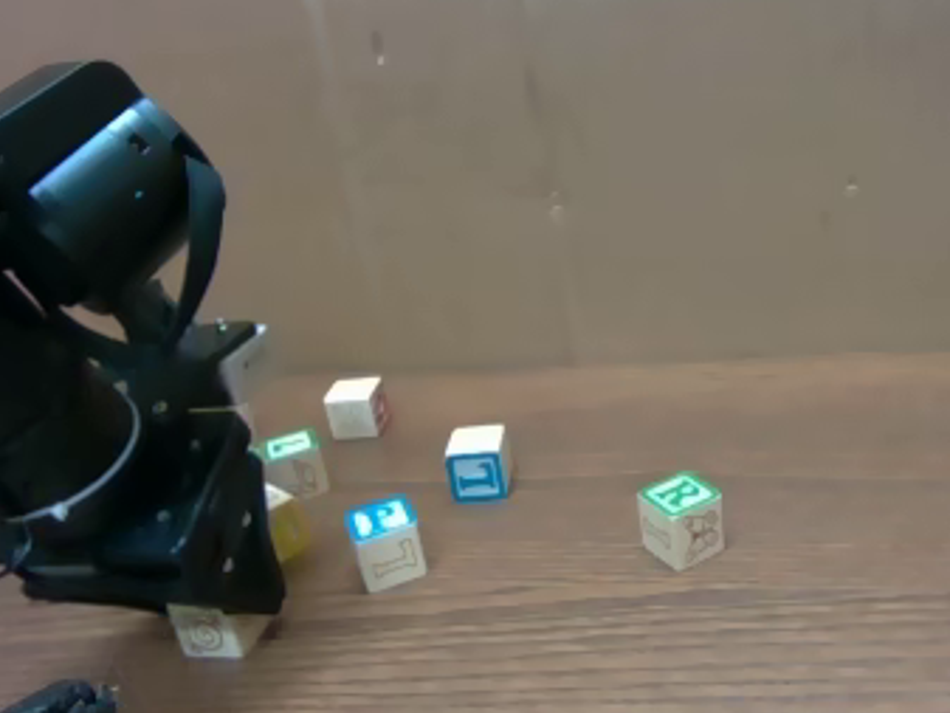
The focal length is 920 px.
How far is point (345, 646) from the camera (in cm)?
40.3
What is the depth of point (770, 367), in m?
0.612
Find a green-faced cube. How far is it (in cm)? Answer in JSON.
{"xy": [680, 503], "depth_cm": 41.6}
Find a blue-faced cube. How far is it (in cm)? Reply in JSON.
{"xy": [480, 463], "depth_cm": 48.8}
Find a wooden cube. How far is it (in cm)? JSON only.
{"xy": [356, 401], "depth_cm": 57.2}
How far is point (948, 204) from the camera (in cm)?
56.0
